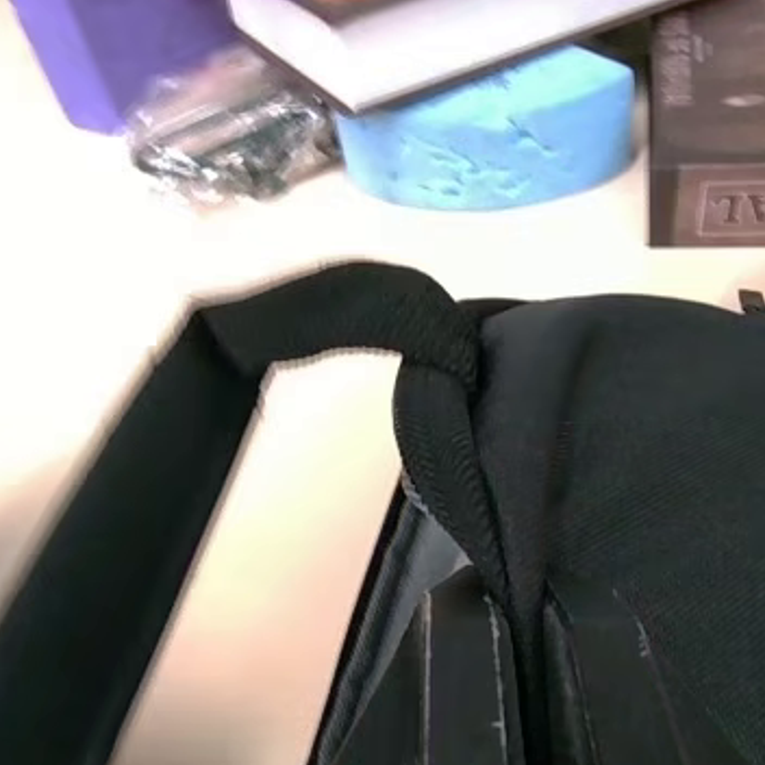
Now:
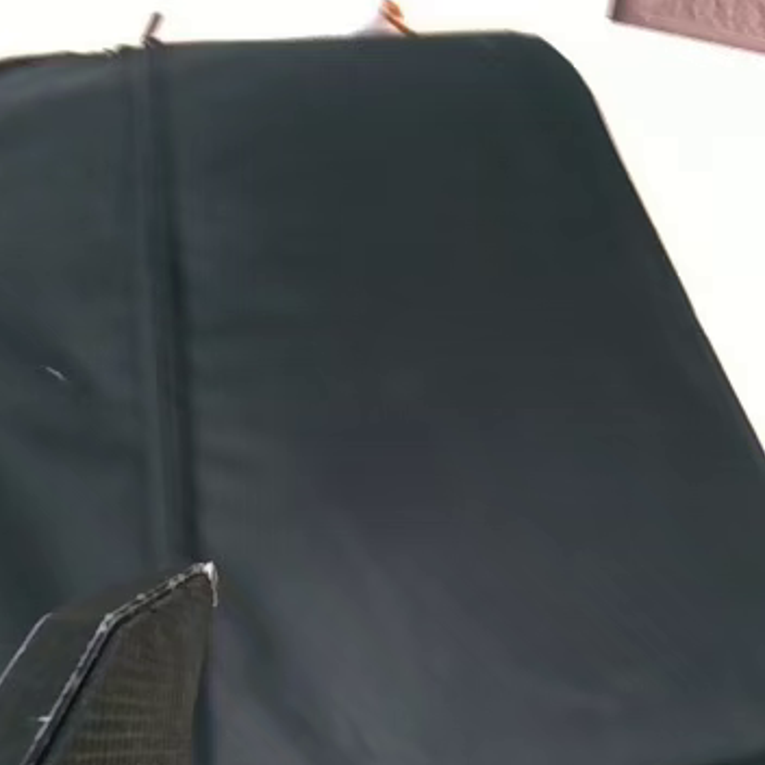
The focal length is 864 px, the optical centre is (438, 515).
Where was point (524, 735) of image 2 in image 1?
out of view
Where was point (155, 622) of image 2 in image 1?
on the gripper
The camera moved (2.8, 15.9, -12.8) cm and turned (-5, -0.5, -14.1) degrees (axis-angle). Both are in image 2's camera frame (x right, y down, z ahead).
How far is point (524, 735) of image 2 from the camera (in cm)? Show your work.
Same point in image 1: out of view, so can't triangulate
Depth by eye ≈ 25.0 cm
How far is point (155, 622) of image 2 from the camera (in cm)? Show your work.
Same point in image 1: it moves with the camera, so can't triangulate
Depth by eye ≈ 8.6 cm
